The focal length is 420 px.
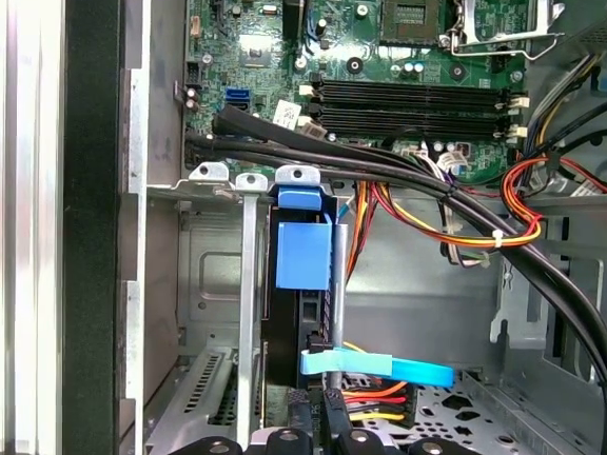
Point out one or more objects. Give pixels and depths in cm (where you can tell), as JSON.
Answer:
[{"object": "disk", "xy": [302, 255], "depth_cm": 16.3}, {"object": "blue data cable", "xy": [376, 367]}]

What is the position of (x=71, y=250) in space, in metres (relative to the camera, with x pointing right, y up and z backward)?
(-0.081, -0.008, -0.141)

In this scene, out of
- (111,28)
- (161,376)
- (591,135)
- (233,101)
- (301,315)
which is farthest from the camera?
(591,135)

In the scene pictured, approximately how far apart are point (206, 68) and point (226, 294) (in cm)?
16.5

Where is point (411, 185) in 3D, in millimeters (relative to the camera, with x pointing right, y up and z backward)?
(63, 24, -247)

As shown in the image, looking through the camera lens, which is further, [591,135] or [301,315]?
[591,135]

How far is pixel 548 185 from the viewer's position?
0.308m

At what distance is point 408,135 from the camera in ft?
0.971

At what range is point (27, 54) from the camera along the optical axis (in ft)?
1.005

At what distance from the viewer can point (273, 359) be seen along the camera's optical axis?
0.167 meters

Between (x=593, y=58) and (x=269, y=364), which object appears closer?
(x=269, y=364)

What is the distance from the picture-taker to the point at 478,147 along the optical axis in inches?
12.25

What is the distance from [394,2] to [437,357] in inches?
10.55

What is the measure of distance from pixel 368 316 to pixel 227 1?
0.253 meters

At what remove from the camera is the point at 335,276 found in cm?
17.5

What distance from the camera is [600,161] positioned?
0.324 meters

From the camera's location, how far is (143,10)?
148 millimetres

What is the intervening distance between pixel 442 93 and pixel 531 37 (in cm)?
6.7
